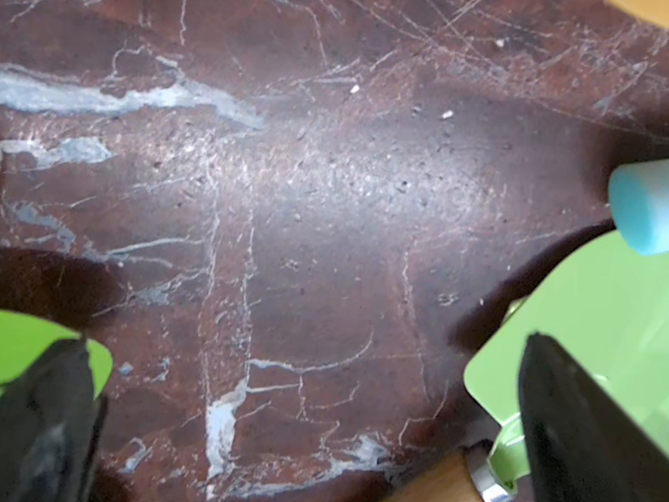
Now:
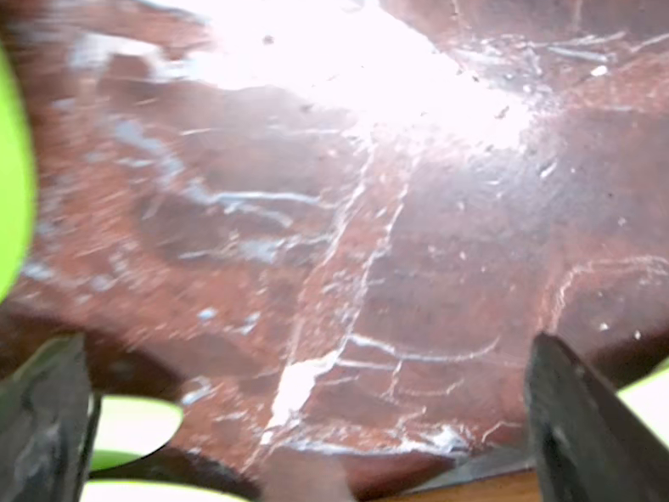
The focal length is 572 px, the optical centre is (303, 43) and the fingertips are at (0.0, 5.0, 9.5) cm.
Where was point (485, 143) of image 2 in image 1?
[296, 162]
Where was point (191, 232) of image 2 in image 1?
[95, 292]
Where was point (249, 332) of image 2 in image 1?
[166, 379]
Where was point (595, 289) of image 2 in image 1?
[428, 266]
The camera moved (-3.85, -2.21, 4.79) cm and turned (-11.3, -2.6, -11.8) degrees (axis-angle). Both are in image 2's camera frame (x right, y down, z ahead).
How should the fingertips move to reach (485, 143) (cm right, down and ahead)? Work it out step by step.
In image 1: (296, 162)
Lens distortion: small
Corrected for the turn = (296, 162) rotated by (11.3, 2.6, 11.8) degrees = (310, 47)
Disparity in x = 310 − 485 = -175 px
Pixels from centre = 310 − 303 = 7 px
Depth = (focal length × move right − pixels from centre × move ahead) / disparity = (572 × (-3.85) − 7 × 4.79) / (-175) = (-2202.2 − 33.53) / (-175) = -2235.73 / (-175) = 12.8 cm
Right of the camera = (x − centre x) × depth / focal length = (485 − 303) × 12.8 / 572 = 4.1 cm
Down from the camera = (y − centre y) × depth / focal length = (143 − 43) × 12.8 / 572 = 2.2 cm
From the fingertips = (right, down, depth) − fingertips = (4.1, 2.2, 12.8) − (0.0, 5.0, 9.5) = (4.1, -2.8, 3.3) cm
Between the fingers? no
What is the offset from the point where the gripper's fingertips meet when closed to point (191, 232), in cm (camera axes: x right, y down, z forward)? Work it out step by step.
In image 1: (95, 292)
Lens distortion: small
Corrected for the turn = (95, 292) rotated by (11.3, 2.6, 11.8) degrees = (102, 124)
Disparity in y = 124 − 232 = -108 px
Pixels from centre = 124 − 43 = 81 px
Depth = (focal length × move down − pixels from centre × move ahead) / disparity = (572 × (-2.21) − 81 × 4.79) / (-108) = (-1264.12 − 387.99) / (-108) = -1652.11 / (-108) = 15.3 cm
Right of the camera ≈ -3.0 cm
Down from the camera ≈ 4.7 cm
From the fingertips = (right, down, depth) − fingertips = (-3.0, 4.7, 15.3) − (0.0, 5.0, 9.5) = (-3.0, -0.3, 5.8) cm
Between the fingers? no
